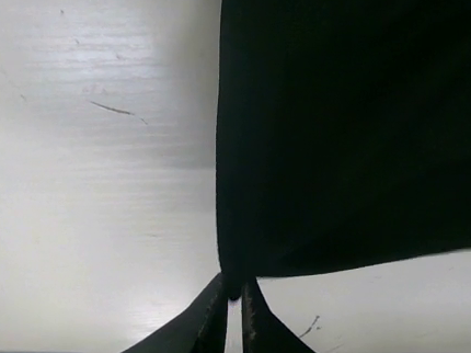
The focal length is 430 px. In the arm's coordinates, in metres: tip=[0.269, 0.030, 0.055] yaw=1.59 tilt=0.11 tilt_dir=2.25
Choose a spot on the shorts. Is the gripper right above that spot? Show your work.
Shorts: pixel (393, 117)
Going straight down, the gripper lands at: (228, 190)
Offset right in the image ≈ 0.063 m
Offset up in the image ≈ 0.033 m
Image right, in the arm's axes = (cos(yaw), sin(yaw)) = (cos(1.59), sin(1.59)) = (-0.019, 1.000)
Image up, in the arm's axes = (-sin(yaw), cos(yaw)) = (-1.000, -0.019)
Move = offset right × image right + offset up × image up = 0.063 × (-0.019, 1.000) + 0.033 × (-1.000, -0.019) = (-0.034, 0.062) m
New position = tip + move = (0.269, 0.030) + (-0.034, 0.062) = (0.235, 0.092) m
Length of the move = √((-0.034)² + 0.062²) = 0.071 m
Lined up (within 0.02 m)? 0.071 ≥ 0.02, so no
